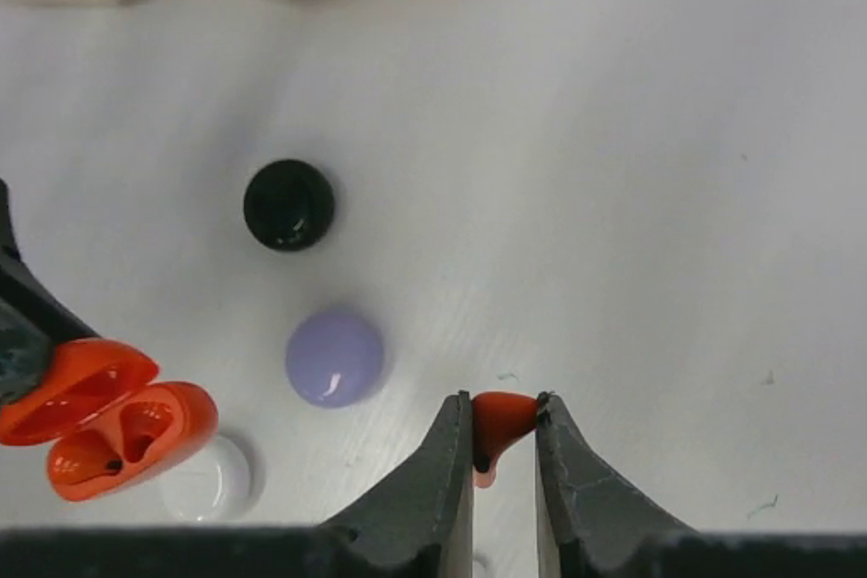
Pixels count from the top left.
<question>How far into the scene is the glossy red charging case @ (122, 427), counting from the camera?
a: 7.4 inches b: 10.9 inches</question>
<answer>a</answer>
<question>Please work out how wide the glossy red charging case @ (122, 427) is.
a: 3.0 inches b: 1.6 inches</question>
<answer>b</answer>
